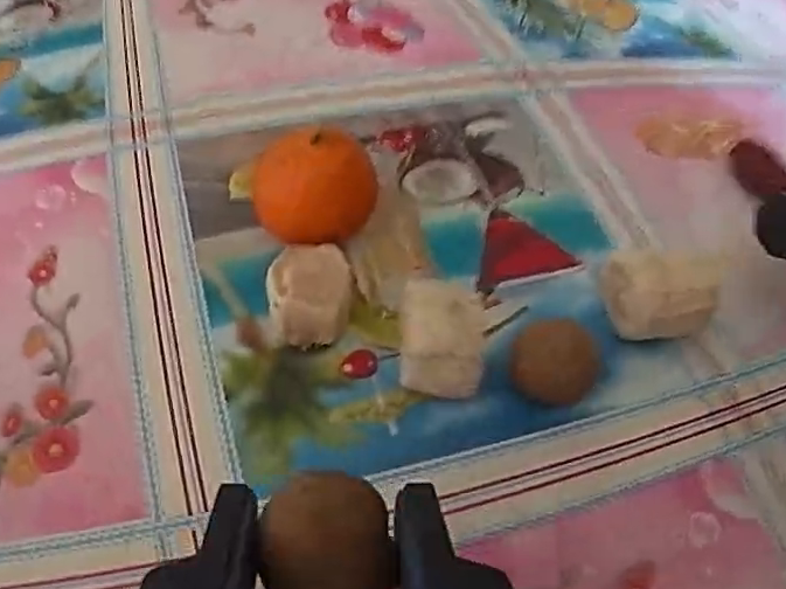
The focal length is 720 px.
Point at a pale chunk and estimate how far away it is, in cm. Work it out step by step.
Location: (312, 283)
Edge pixels: (310, 246), (310, 347)
Size in pixels = 347 - 246 = 101 px
Real size ≈ 2.6 cm
Depth = focal length * real size / size in pixels = 720 * 2.6 / 101 = 18.5 cm
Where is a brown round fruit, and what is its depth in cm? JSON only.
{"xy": [331, 568], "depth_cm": 10.5}
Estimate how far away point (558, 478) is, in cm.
16.2
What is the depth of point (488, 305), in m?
0.192
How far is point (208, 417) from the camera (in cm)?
17.0
